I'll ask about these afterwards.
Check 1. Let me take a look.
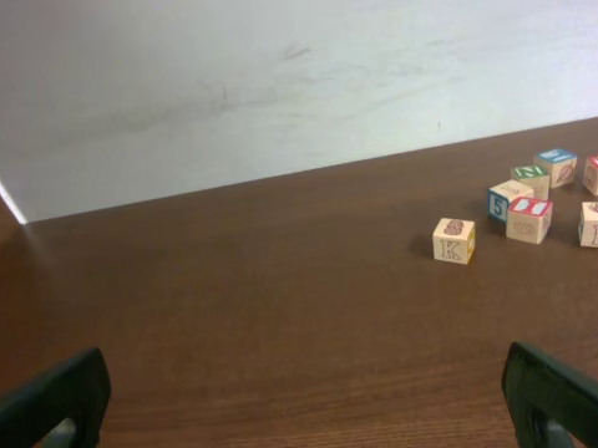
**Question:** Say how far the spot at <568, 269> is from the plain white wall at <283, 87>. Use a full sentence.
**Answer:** The real-world distance between the spot at <568, 269> and the plain white wall at <283, 87> is approximately 42.7 cm.

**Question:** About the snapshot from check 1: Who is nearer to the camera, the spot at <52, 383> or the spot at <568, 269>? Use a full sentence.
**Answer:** Of the spot at <568, 269> and the spot at <52, 383>, the one nearer the lens is the spot at <52, 383>.

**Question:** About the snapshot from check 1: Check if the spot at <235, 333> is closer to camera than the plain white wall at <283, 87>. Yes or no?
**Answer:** yes

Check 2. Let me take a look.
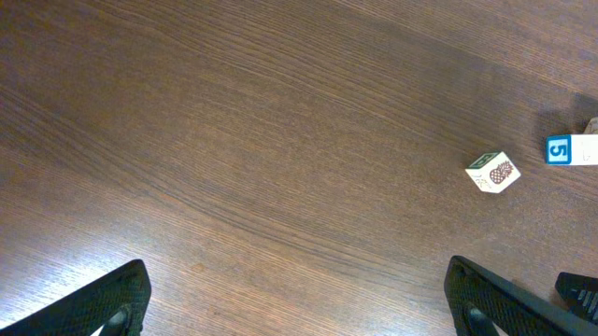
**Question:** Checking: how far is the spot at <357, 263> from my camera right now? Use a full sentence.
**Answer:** The range from the camera to the spot at <357, 263> is 32.7 cm.

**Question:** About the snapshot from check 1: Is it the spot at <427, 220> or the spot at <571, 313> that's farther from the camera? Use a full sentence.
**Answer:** Of the pair the spot at <427, 220> and the spot at <571, 313>, the one farther out is the spot at <427, 220>.

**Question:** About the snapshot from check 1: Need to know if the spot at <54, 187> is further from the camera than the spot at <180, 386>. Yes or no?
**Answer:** yes

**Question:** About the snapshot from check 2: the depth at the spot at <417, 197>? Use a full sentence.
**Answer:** The distance from the camera to the spot at <417, 197> is 32.7 cm.

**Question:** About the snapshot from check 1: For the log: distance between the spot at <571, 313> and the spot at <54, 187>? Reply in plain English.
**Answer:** Straight-line distance, the spot at <571, 313> to the spot at <54, 187>: 74.2 cm.

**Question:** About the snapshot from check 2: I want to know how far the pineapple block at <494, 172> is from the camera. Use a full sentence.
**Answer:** From the lens, the pineapple block at <494, 172> is about 29.7 cm away.

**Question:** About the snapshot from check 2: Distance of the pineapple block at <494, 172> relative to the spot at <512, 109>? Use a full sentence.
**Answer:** The real-world distance between the spot at <512, 109> and the pineapple block at <494, 172> is approximately 8.5 cm.

